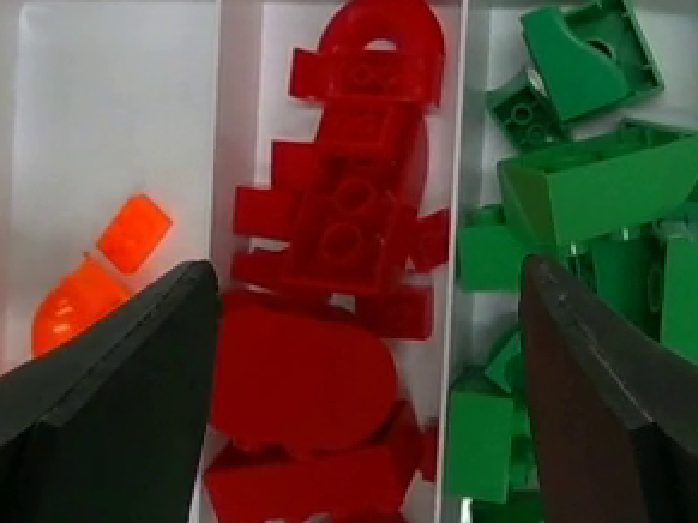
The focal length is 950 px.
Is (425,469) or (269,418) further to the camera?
(425,469)

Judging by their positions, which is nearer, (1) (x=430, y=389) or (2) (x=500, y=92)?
(2) (x=500, y=92)

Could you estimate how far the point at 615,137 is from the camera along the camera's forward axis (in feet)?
0.871

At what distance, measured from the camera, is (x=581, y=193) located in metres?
0.236

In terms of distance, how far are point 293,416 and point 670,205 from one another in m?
0.124

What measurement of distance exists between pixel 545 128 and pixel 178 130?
0.133m

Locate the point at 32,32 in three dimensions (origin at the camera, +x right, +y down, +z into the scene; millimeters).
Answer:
(-118, -86, 353)

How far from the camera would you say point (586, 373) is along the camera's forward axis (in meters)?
0.096

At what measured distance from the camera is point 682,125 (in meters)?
0.280

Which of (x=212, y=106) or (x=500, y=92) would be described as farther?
(x=212, y=106)

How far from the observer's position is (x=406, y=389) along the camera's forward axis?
31.9 centimetres

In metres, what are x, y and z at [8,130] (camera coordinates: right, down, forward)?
(-0.127, -0.049, 0.357)

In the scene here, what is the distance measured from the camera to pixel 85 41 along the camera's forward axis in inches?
13.65

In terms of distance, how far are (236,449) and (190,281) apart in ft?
0.642

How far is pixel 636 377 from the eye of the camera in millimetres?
94

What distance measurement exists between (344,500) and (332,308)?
5.8cm

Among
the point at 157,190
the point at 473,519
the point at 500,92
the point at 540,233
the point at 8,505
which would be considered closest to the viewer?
the point at 8,505

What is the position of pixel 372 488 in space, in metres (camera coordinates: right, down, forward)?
(0.008, 0.067, 0.294)

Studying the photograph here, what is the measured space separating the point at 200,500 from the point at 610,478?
255mm

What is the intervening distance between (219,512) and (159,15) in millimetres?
170

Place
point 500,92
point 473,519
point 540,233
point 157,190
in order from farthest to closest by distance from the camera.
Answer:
point 157,190 → point 473,519 → point 500,92 → point 540,233

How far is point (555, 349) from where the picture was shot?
0.110 m

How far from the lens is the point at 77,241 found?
1.169 ft
